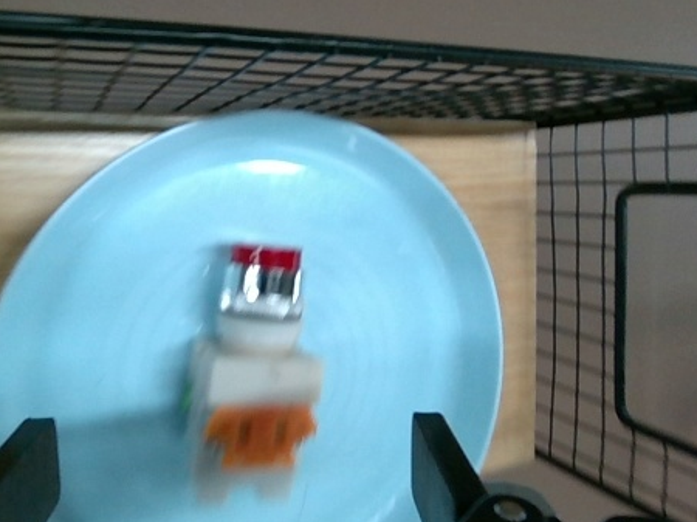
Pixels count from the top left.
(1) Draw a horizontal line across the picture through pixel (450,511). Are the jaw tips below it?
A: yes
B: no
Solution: B
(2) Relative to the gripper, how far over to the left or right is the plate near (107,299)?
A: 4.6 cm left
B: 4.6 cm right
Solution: A
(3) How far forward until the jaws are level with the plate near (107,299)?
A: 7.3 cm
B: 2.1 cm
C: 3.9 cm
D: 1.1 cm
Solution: C
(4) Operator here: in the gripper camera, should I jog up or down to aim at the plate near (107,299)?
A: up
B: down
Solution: A
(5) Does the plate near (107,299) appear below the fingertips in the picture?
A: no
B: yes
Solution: A
